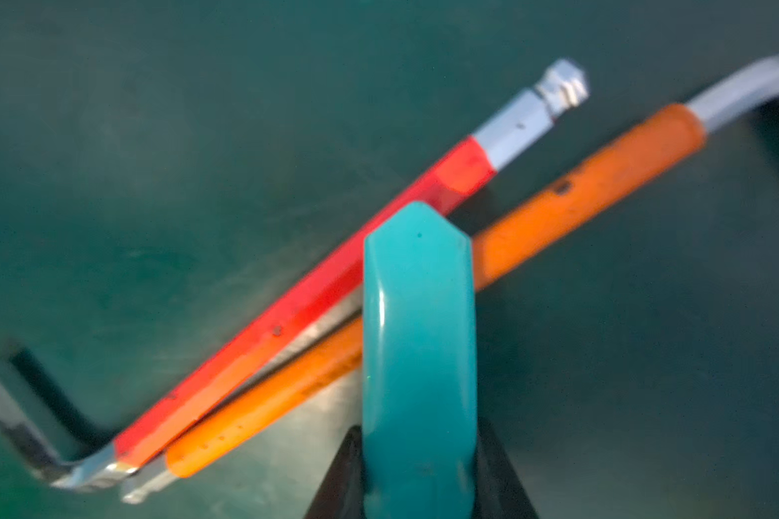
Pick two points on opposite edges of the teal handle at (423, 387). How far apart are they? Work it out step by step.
Actual size ≈ 2.6 cm
Endpoints: (362, 386), (476, 388)
Size in the image = sqrt((476 - 362)^2 + (388 - 386)^2) = 114 px
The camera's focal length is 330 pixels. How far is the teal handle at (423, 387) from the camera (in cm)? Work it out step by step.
Depth = focal length * actual size / size in the image = 330 * 2.6 / 114 = 7.5 cm
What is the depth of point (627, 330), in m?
0.090
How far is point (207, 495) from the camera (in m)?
0.103
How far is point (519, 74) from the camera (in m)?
0.083
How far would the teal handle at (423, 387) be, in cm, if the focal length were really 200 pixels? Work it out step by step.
Depth = focal length * actual size / size in the image = 200 * 2.6 / 114 = 4.6 cm
